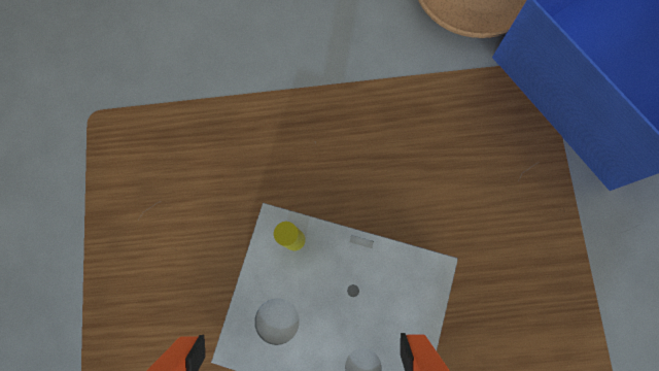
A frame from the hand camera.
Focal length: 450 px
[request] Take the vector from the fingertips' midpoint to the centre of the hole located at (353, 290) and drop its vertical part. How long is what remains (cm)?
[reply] 2 cm
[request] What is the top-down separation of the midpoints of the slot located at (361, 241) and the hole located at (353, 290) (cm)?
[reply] 4 cm
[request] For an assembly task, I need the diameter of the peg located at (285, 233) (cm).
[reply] 2 cm
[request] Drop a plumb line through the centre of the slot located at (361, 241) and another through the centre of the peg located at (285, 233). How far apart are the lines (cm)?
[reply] 5 cm
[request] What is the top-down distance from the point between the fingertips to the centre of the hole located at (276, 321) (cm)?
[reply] 4 cm
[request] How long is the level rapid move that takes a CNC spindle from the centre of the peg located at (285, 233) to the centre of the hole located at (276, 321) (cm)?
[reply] 7 cm
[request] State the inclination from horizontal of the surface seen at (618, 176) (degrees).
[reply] 90 deg
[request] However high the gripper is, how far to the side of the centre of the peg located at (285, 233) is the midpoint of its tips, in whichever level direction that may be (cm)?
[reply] 6 cm
